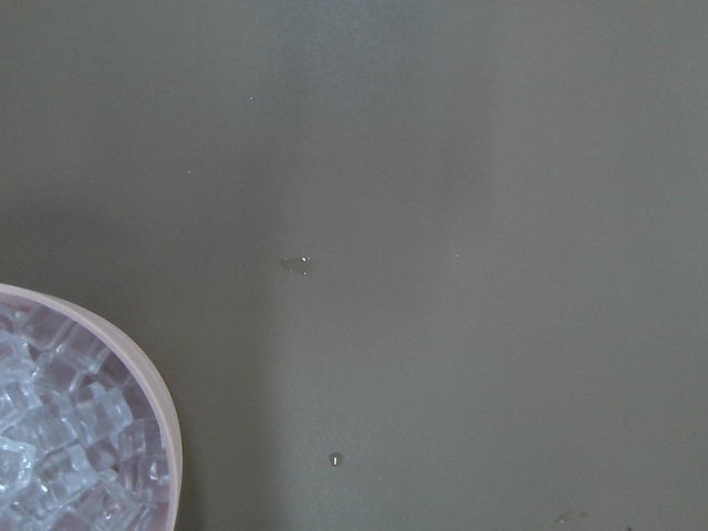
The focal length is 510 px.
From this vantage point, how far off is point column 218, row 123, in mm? approx. 344 mm
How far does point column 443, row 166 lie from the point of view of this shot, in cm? approx. 35.3 cm
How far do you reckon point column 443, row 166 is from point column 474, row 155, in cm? approx. 2.3 cm
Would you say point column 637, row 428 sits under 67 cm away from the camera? yes
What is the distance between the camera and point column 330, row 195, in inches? approx. 13.7 in
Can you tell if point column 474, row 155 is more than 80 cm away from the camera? no
